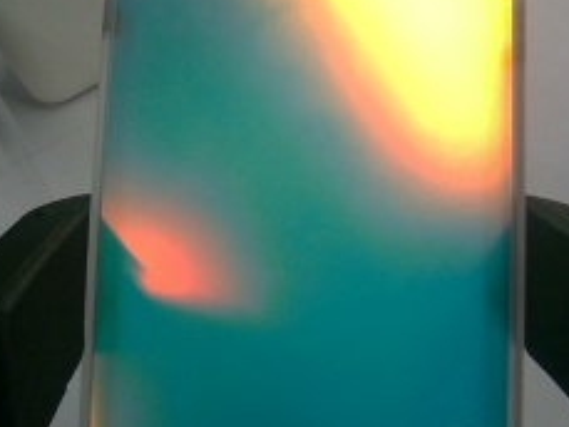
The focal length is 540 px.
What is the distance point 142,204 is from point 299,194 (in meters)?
0.023

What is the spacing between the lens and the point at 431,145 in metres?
0.081

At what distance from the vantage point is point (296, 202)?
81 mm

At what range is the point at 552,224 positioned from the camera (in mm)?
82

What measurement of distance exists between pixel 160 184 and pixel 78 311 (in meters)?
0.023

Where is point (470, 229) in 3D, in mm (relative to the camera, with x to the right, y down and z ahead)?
(28, 2, 82)

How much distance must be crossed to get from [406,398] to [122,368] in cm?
4.2

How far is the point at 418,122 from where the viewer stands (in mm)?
81

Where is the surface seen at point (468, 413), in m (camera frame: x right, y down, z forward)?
(0.027, 0.029, 0.082)

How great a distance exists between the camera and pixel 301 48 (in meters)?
0.082

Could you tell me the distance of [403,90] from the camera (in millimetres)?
81

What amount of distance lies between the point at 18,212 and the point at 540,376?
0.266 meters

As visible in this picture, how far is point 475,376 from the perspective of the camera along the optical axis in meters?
0.082

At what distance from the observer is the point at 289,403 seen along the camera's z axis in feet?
0.262

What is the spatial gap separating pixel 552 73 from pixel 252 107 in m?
0.285

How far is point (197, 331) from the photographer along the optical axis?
8.0 centimetres

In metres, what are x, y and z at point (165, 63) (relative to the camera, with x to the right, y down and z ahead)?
(-0.018, -0.023, 0.081)
